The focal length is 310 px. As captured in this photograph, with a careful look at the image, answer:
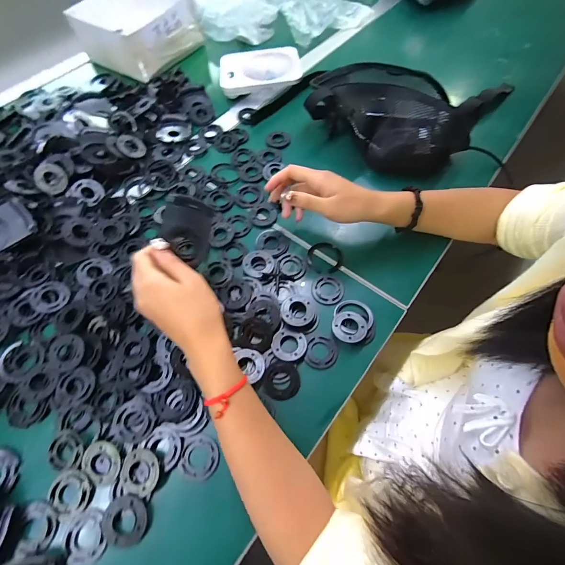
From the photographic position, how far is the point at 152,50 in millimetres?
665

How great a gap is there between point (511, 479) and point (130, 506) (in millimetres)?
345

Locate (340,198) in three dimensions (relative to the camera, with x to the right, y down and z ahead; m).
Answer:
(0.070, -0.102, 0.377)

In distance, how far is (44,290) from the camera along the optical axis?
0.42 meters

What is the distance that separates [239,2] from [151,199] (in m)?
0.62

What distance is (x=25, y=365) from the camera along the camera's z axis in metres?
0.39

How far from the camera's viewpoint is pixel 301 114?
600mm

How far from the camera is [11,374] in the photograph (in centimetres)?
37.8

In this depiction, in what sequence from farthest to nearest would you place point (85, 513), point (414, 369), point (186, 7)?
point (186, 7) > point (414, 369) > point (85, 513)

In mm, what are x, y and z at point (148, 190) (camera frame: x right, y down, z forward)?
(-229, -157, 529)

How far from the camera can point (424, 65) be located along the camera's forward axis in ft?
2.81

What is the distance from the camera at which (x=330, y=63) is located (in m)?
0.76

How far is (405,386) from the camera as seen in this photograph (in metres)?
0.46

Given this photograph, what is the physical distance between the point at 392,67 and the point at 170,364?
56.3 cm

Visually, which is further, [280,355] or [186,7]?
[186,7]

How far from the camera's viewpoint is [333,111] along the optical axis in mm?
552

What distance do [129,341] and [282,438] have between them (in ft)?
0.72

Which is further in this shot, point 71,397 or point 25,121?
point 25,121

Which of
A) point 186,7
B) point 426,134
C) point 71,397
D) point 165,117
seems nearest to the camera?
point 71,397

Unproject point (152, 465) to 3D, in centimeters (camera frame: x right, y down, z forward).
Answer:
(-13.6, 19.1, 32.4)

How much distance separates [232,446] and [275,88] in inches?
25.17

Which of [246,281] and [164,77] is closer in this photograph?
[246,281]

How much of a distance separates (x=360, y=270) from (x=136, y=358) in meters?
0.34
